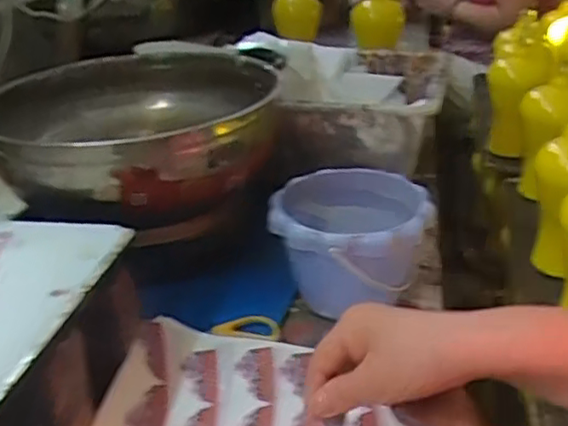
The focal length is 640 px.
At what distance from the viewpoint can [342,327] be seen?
0.435 m

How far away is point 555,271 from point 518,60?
0.534 meters

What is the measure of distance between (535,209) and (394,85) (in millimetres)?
323

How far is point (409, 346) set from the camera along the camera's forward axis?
1.367ft

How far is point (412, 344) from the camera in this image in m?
0.416

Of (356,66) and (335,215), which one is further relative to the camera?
(356,66)

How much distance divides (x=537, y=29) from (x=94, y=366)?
1.358m

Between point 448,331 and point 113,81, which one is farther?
point 113,81

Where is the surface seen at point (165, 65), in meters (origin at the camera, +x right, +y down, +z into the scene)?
(-0.160, -0.200, 0.859)

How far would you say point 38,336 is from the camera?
426 millimetres

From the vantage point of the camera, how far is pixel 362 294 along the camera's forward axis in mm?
611

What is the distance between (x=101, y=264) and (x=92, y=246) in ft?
0.087

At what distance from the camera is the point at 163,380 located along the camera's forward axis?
1.817 feet

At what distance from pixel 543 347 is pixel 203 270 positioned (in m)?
0.435

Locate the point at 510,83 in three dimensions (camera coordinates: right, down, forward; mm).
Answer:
(446, -256, 1266)

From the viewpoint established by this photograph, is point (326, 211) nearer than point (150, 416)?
No

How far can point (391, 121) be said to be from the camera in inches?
32.23

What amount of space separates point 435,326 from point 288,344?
0.213 meters

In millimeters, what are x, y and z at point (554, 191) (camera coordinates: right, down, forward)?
(322, -26, 766)

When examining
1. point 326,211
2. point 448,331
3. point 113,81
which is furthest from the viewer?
point 113,81

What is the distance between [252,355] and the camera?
591mm

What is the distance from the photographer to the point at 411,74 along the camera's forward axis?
3.874 ft

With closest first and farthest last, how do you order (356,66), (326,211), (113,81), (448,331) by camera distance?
(448,331) → (326,211) → (113,81) → (356,66)
